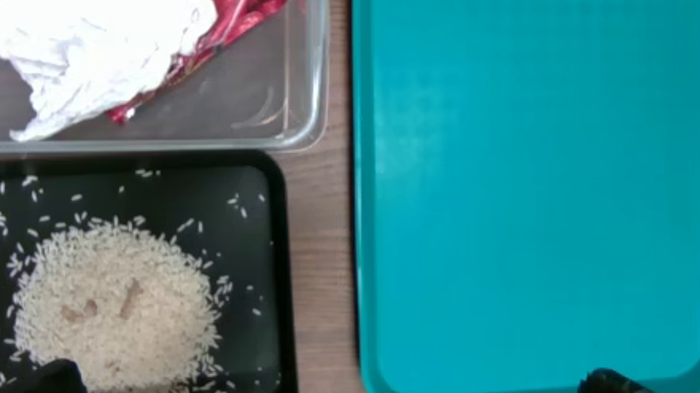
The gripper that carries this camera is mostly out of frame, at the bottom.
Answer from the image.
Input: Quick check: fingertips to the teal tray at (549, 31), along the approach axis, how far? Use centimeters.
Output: 33.0 cm
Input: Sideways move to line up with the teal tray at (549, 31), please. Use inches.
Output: Right 6.3 in
